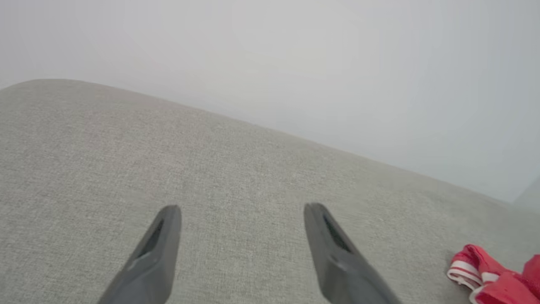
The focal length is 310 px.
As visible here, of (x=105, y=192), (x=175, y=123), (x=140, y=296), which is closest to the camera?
(x=140, y=296)

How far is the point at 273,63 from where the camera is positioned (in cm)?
56.6

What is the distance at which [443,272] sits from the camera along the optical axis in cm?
28.9

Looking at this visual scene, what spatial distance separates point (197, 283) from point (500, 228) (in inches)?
15.62

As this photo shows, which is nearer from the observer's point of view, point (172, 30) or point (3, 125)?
point (3, 125)

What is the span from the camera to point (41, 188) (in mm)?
233

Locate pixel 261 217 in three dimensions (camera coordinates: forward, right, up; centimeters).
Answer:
(27.4, -0.9, -5.9)

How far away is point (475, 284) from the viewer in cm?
27.7

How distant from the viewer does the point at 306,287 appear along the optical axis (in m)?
0.23

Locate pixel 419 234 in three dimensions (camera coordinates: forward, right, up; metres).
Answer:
(0.328, 0.153, -0.085)

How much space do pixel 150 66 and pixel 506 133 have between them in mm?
741

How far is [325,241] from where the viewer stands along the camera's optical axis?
3.33 inches

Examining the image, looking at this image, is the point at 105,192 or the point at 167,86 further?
the point at 167,86

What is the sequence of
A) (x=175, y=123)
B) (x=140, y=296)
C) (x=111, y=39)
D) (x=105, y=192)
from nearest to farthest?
(x=140, y=296)
(x=105, y=192)
(x=175, y=123)
(x=111, y=39)

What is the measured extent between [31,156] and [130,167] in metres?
0.09

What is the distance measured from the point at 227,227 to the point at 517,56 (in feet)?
2.13

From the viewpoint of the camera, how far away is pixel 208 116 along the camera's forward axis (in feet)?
1.44

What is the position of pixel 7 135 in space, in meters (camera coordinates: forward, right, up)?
(0.278, -0.258, 0.017)

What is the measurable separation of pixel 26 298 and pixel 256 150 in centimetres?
26.6

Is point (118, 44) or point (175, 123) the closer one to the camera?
point (175, 123)

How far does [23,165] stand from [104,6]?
0.35 m

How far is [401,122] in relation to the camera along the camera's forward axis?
65.3cm

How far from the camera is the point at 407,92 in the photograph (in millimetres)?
621
